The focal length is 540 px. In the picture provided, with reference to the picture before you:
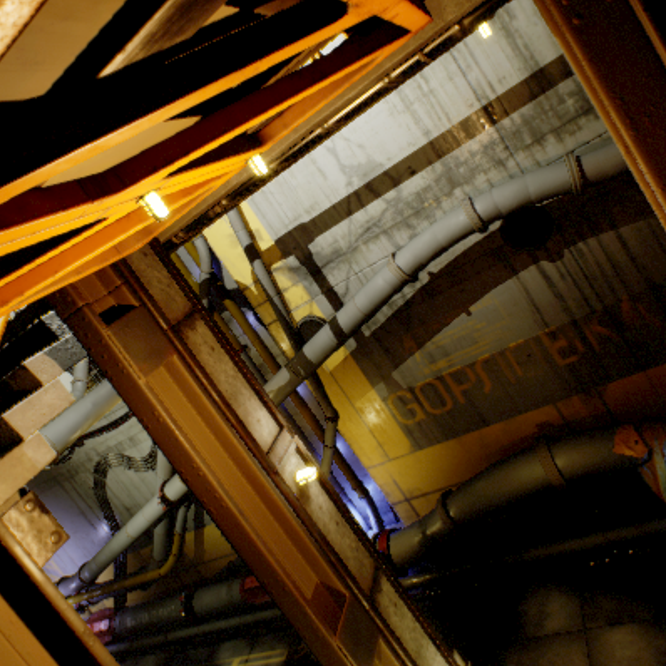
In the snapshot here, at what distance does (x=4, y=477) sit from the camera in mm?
3615

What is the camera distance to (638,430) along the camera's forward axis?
944 cm

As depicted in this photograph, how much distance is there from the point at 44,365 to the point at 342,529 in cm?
301

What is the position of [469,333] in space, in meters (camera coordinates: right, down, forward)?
(2.59, -0.02, 10.52)

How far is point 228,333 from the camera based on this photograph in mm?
12227

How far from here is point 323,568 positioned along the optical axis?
4.68 metres

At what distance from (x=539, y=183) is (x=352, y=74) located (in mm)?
5952

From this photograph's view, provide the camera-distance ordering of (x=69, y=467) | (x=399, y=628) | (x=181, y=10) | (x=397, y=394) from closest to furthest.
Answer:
1. (x=181, y=10)
2. (x=399, y=628)
3. (x=397, y=394)
4. (x=69, y=467)

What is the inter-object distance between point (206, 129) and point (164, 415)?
2417 millimetres

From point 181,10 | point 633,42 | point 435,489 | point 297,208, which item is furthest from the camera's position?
point 435,489

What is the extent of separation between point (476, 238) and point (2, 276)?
875 cm

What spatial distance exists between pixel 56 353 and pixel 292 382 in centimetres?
662

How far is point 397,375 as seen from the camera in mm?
11376

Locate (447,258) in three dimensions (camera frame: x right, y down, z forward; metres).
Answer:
(2.10, -1.41, 9.99)

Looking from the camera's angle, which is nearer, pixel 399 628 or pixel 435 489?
pixel 399 628

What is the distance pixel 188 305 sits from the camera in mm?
4665

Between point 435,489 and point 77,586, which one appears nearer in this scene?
point 435,489

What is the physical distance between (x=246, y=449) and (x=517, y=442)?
26.9ft

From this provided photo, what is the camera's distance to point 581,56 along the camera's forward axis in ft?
7.36

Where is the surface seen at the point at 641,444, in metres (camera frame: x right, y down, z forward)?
(5.01, 1.77, 9.28)

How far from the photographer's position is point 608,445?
9521mm

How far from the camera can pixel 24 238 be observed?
5.28 feet

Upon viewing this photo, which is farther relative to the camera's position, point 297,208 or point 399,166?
point 297,208
